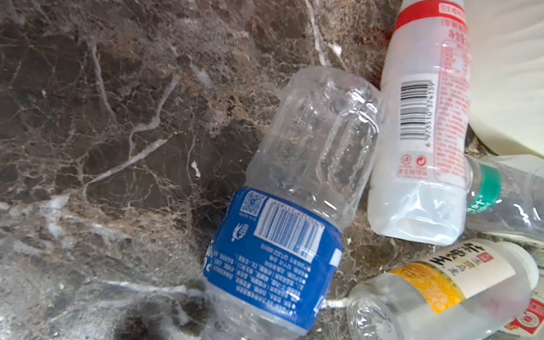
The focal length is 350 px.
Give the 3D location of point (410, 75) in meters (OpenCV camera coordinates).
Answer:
(0.085, -0.055, 0.221)

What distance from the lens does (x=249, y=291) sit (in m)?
0.152

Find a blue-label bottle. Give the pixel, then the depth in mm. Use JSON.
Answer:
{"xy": [278, 253], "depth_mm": 156}

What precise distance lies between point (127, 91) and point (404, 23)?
18.4 cm

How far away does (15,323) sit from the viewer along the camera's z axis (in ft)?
0.512

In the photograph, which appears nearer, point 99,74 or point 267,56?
point 99,74

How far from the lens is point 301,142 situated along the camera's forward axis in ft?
0.562

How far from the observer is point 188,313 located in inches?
7.76

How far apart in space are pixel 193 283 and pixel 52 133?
105mm

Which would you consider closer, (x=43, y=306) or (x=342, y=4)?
(x=43, y=306)

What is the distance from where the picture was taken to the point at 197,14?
195 mm

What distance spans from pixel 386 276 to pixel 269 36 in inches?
6.44

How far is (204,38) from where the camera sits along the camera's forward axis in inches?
7.76

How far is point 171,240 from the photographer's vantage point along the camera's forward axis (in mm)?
191

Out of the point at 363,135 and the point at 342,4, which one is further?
the point at 342,4

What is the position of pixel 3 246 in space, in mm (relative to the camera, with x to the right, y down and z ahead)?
(-124, 33, 152)

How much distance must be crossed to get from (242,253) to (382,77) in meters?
0.157

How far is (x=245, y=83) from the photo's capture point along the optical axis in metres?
0.211
